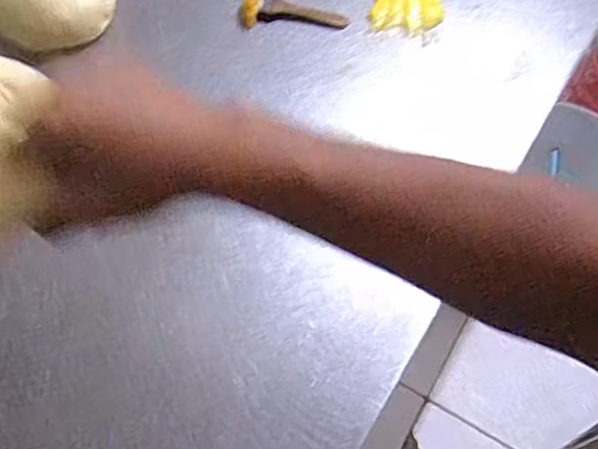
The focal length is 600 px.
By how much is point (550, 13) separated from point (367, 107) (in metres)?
0.28

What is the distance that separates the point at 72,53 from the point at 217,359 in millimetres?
428

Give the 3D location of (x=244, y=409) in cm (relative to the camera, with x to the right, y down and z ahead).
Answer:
(-5.0, 17.0, 54.2)

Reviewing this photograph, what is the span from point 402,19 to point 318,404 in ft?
1.64

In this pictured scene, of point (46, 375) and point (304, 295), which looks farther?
point (304, 295)

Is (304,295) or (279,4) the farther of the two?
(279,4)

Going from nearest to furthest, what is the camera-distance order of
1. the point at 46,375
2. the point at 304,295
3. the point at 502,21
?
1. the point at 46,375
2. the point at 304,295
3. the point at 502,21

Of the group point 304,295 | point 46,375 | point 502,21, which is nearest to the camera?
point 46,375

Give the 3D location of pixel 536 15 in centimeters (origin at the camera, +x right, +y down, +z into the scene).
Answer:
(31.0, -27.2, 79.0)

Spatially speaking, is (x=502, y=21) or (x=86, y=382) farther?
(x=502, y=21)

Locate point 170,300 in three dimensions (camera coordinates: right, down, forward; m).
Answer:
(-0.127, 0.076, 0.587)

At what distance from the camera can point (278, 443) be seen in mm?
530

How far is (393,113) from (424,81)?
0.06 metres

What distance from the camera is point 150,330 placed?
22.45 inches

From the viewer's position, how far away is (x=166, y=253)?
610 millimetres

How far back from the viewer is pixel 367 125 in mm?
723

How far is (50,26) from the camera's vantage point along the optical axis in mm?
701

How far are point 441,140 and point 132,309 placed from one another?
402mm

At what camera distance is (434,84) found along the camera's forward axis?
2.390ft

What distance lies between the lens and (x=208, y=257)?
0.61 m

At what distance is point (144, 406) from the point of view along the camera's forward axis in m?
0.53

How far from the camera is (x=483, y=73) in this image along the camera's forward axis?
71.2 centimetres

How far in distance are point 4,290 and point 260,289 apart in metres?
0.25
